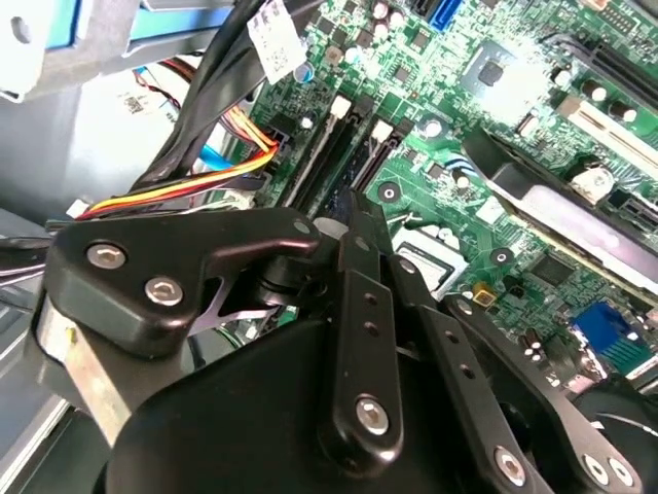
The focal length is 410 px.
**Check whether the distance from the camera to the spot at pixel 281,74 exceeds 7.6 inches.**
no

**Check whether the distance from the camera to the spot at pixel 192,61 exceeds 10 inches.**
no

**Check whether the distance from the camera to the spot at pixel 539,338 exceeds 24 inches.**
no

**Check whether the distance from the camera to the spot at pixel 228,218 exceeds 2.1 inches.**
yes

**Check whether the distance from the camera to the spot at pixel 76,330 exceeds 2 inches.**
yes

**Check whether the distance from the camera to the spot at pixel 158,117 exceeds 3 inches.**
yes

